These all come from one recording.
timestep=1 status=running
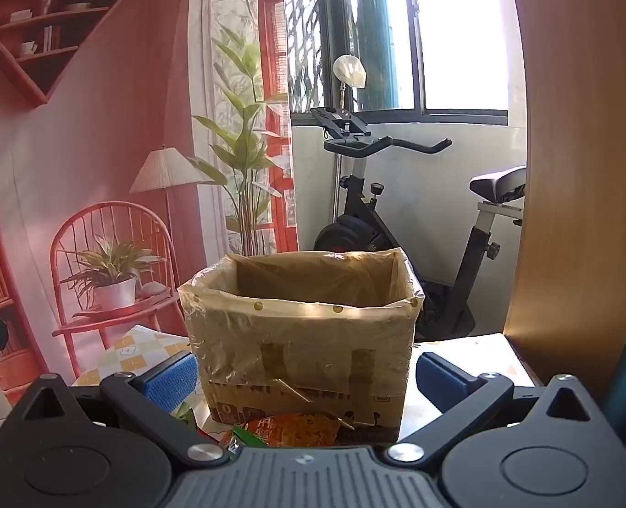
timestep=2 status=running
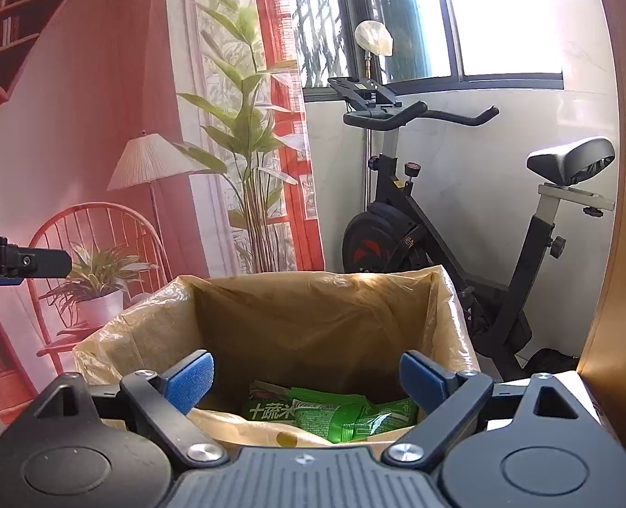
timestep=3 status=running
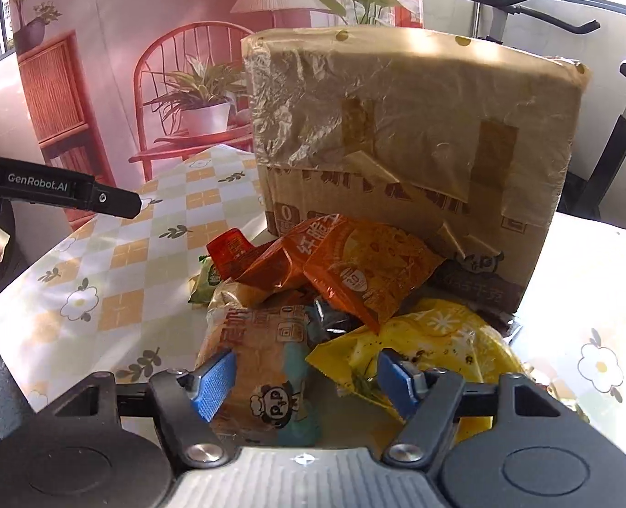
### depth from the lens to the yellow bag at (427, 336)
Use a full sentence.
The z-distance from the camera to the yellow bag at (427, 336) is 7.1 inches.

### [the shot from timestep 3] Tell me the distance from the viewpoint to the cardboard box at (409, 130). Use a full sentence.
The camera is separated from the cardboard box at (409, 130) by 9.5 inches.

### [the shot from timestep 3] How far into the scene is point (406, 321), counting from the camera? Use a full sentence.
The camera sees point (406, 321) at a depth of 7.6 inches.

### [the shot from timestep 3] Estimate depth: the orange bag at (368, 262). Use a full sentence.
The image puts the orange bag at (368, 262) at a depth of 9.0 inches.

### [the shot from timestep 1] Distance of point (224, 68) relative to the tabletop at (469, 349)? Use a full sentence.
The real-world distance between the tabletop at (469, 349) and point (224, 68) is approximately 42.2 inches.

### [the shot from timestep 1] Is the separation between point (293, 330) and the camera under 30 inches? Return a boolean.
true

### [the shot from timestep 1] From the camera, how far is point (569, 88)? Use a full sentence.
The distance between the camera and point (569, 88) comes out to 16.6 inches.

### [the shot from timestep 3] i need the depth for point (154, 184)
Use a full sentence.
The distance between the lens and point (154, 184) is 22.8 inches.

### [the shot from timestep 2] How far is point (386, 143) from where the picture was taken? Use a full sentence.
From the look of it, point (386, 143) is 43.1 inches from the camera.

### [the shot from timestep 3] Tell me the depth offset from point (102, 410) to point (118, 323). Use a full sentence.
The distance from the camera to point (118, 323) exceeds that to point (102, 410) by 9.5 inches.

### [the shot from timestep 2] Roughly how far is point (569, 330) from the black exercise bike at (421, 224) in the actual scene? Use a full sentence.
Taking depth into account, point (569, 330) and the black exercise bike at (421, 224) are 25.1 inches apart.

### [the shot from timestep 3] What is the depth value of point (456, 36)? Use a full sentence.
Point (456, 36) appears at a camera distance of 7.0 inches.

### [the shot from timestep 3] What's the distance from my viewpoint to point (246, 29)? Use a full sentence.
The range from the camera to point (246, 29) is 30.3 inches.

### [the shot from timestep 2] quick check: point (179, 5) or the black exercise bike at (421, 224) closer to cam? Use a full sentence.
Point (179, 5) and the black exercise bike at (421, 224) differ in depth, and the closer of them is point (179, 5).

